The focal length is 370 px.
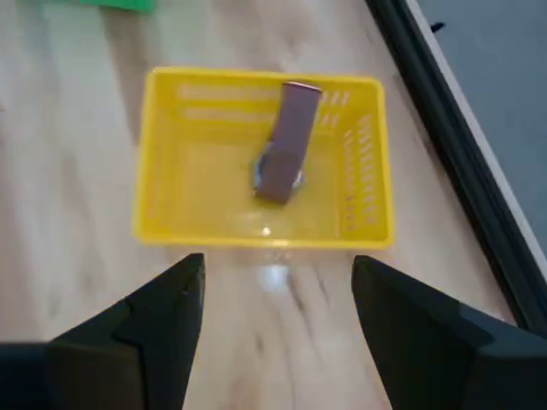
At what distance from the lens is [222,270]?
0.858 ft

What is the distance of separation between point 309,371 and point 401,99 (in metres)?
0.225

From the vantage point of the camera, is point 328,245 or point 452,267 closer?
point 328,245

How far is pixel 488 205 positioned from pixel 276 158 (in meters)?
0.163

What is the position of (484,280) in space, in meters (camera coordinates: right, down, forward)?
(0.155, 0.056, 0.284)

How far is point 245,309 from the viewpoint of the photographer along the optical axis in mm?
257

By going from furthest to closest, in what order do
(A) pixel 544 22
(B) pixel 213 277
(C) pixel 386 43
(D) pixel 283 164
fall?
(A) pixel 544 22 > (C) pixel 386 43 > (B) pixel 213 277 > (D) pixel 283 164

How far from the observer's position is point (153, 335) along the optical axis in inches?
2.47

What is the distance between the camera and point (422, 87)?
302 mm

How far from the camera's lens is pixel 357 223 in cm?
25.8

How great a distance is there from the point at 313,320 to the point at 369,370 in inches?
1.97

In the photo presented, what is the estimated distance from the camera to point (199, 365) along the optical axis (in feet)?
0.801

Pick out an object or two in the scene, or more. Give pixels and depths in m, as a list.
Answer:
- black rail (472, 171): 0.285 m

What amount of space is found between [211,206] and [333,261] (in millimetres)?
97

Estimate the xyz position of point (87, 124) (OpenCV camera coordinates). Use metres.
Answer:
(-0.143, -0.062, 0.274)

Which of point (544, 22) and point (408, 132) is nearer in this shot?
point (408, 132)

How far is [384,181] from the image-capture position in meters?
0.233

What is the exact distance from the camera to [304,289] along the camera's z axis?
0.873ft
